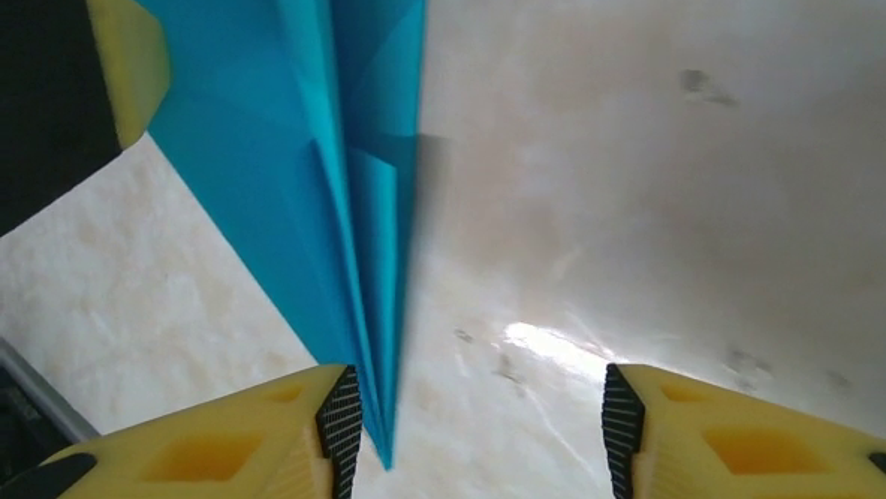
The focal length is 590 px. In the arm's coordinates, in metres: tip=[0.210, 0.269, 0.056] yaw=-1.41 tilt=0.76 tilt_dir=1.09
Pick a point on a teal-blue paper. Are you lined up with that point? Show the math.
Teal-blue paper: pixel (285, 122)
Where the gripper would land if it went straight down: (609, 324)
Offset right in the image ≈ -0.083 m
Offset up in the image ≈ 0.047 m
Image right, in the arm's axes = (cos(yaw), sin(yaw)) = (cos(-1.41), sin(-1.41)) = (0.160, -0.987)
Image up, in the arm's axes = (-sin(yaw), cos(yaw)) = (0.987, 0.160)
Move = offset right * image right + offset up * image up = -0.083 * (0.160, -0.987) + 0.047 * (0.987, 0.160) = (0.033, 0.089) m
New position = tip + move = (0.210, 0.269) + (0.033, 0.089) = (0.243, 0.358) m
Distance to move = sqrt(0.033^2 + 0.089^2) = 0.095 m
Lined up (within 0.02 m)? 0.095 >= 0.02, so no
